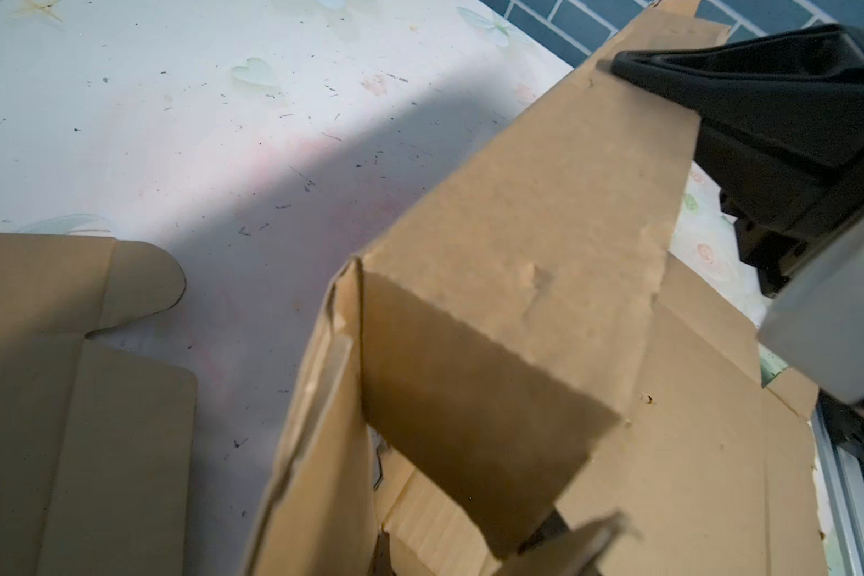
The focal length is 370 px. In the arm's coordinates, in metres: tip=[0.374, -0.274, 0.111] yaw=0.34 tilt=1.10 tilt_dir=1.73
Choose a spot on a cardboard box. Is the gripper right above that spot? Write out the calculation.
Cardboard box: pixel (501, 332)
Going straight down, the gripper lands at: (352, 519)
Gap right in the image ≈ -0.006 m (measured parallel to the ground, though from here the point appears right of the landing spot)
Gap up in the image ≈ 0.016 m
Image right, in the arm's axes = (cos(yaw), sin(yaw)) = (cos(0.34), sin(0.34)) = (0.943, 0.333)
Image up, in the arm's axes = (-sin(yaw), cos(yaw)) = (-0.333, 0.943)
Move = gap right * image right + gap up * image up = -0.006 * (0.943, 0.333) + 0.016 * (-0.333, 0.943) = (-0.011, 0.013) m
Target = tip + move = (0.374, -0.274) + (-0.011, 0.013) = (0.363, -0.261) m
Distance to move = sqrt((-0.011)^2 + 0.013^2) = 0.017 m
Lined up (within 0.02 m)? 0.017 < 0.02, so yes
